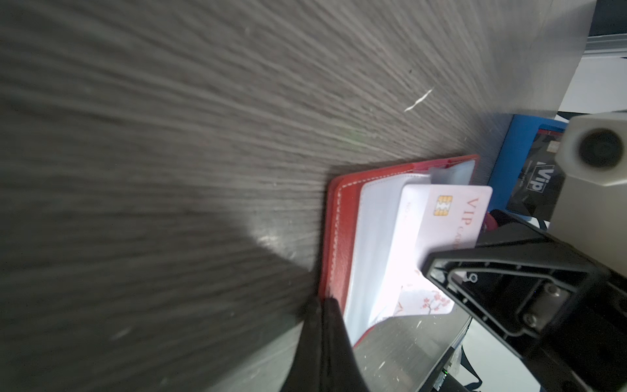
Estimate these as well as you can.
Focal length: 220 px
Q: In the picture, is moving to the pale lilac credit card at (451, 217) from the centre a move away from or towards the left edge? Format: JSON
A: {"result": "away from"}
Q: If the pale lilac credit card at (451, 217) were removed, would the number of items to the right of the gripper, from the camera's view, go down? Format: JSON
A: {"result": "yes"}
